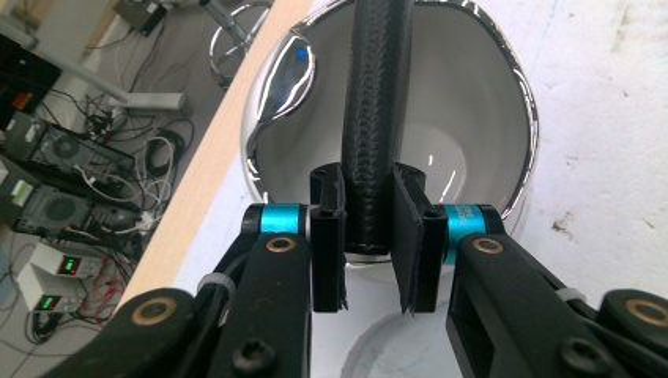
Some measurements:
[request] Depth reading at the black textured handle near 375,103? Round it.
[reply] 0.11 m
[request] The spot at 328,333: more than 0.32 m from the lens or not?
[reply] no
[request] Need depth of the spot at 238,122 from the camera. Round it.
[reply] 0.33 m
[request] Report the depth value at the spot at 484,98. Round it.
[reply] 0.17 m
